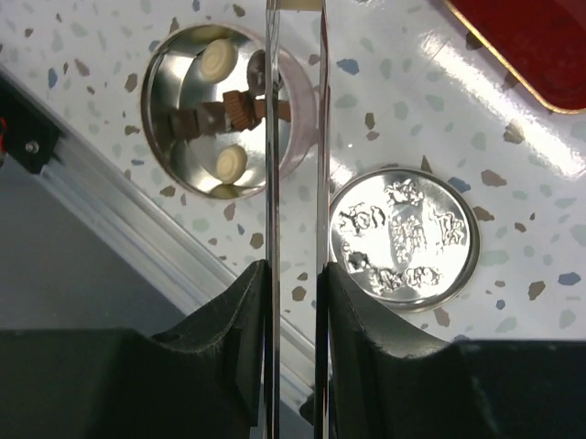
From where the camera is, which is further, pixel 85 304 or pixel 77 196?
pixel 85 304

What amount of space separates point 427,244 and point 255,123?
0.188m

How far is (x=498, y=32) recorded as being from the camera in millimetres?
258

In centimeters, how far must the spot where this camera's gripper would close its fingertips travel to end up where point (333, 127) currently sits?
19.8

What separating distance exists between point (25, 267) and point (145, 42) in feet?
1.165

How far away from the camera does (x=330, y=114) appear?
0.313 m

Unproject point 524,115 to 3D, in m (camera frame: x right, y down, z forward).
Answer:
(0.171, -0.083, 0.271)

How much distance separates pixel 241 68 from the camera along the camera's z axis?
1.029ft

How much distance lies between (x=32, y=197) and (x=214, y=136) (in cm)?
27.4

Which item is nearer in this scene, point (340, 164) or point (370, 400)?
point (370, 400)

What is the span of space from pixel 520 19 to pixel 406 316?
260mm

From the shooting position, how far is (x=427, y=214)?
31.4 cm

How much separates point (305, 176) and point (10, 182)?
38.4 cm

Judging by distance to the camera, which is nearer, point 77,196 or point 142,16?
point 142,16

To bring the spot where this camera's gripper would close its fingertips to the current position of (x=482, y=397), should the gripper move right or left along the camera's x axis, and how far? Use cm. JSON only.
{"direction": "right", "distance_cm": 1.7}

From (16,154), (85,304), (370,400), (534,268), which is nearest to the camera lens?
(370,400)

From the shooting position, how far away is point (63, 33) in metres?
0.364

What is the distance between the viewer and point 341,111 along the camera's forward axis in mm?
309

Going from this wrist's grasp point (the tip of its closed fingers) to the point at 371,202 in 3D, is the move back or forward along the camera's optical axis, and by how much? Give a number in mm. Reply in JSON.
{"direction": "forward", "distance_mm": 175}

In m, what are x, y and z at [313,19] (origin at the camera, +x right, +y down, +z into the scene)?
(0.011, -0.169, 0.293)

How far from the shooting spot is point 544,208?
28.7 cm

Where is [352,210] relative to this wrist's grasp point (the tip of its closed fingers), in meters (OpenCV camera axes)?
(0.050, -0.031, 0.181)

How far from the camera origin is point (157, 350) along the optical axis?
0.129 feet

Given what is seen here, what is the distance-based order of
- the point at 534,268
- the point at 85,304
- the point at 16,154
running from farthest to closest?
the point at 85,304 → the point at 16,154 → the point at 534,268

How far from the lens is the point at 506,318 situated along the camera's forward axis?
323 millimetres

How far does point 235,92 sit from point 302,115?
0.219ft

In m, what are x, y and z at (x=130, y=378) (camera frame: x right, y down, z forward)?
(-0.016, 0.014, 0.033)
